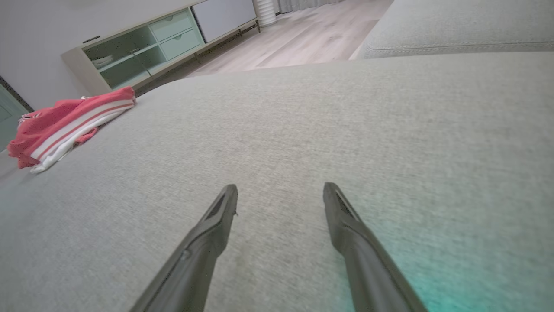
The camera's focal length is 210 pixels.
Less than 20cm between the lens and the garment at <65, 125>? Reply YES or NO.
NO
Is it point <272, 215> or point <336, 208> that's farther from the camera?
Point <272, 215>
Give me the range from the camera to point <249, 245>. No need to be exact.
~11cm
Can you tell me which is farther away, point <316, 231> or point <440, 34>?
Point <440, 34>
Seen from the camera, which is farther off, point <146, 60> or point <468, 82>?
Point <146, 60>
Next, the distance between point <336, 208> and the garment at <65, 125>. No need to be exact.
~42cm
